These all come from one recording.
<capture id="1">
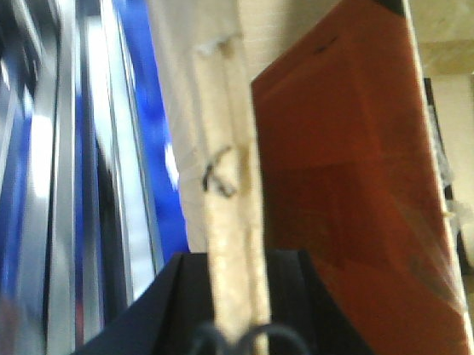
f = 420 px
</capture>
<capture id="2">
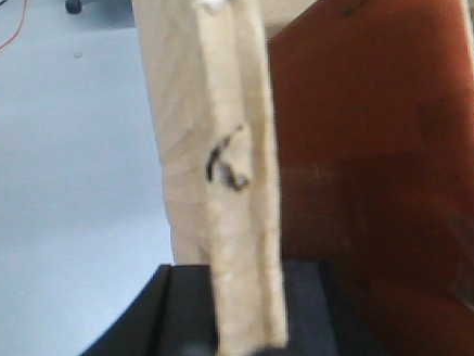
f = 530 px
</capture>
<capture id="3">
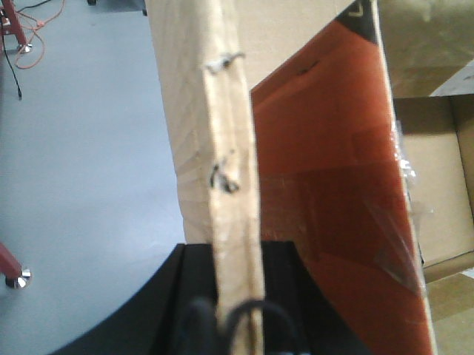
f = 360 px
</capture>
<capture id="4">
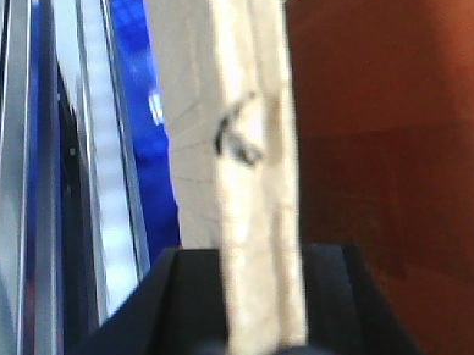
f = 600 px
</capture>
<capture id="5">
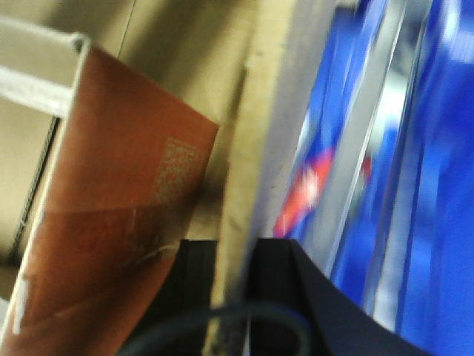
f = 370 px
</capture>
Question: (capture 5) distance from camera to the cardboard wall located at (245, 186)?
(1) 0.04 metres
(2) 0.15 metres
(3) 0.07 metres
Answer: (3) 0.07 metres

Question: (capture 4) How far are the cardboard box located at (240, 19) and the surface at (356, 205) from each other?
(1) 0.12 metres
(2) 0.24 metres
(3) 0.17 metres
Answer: (3) 0.17 metres

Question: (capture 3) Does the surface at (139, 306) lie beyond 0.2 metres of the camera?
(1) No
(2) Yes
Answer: (1) No

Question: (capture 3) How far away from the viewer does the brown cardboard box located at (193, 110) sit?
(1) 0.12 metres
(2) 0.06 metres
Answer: (1) 0.12 metres

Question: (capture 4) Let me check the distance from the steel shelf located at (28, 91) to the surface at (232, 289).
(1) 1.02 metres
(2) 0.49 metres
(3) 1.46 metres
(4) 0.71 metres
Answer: (2) 0.49 metres

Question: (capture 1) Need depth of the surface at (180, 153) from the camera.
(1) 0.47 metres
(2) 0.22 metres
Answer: (2) 0.22 metres

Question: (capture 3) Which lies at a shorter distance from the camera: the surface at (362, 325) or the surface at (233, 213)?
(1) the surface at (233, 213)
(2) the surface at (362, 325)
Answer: (1) the surface at (233, 213)

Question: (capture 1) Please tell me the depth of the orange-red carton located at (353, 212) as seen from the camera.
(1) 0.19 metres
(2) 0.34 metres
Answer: (1) 0.19 metres

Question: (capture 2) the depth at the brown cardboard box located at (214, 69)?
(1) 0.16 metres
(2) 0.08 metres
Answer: (2) 0.08 metres

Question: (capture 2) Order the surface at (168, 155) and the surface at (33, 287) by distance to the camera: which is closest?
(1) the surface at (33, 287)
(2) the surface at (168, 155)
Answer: (2) the surface at (168, 155)

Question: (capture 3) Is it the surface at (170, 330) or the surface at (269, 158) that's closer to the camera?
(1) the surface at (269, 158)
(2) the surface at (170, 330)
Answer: (2) the surface at (170, 330)

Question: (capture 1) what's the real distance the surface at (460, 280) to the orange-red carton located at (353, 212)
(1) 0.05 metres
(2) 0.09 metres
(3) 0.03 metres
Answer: (1) 0.05 metres

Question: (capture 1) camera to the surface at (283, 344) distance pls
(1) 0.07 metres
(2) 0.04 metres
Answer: (1) 0.07 metres

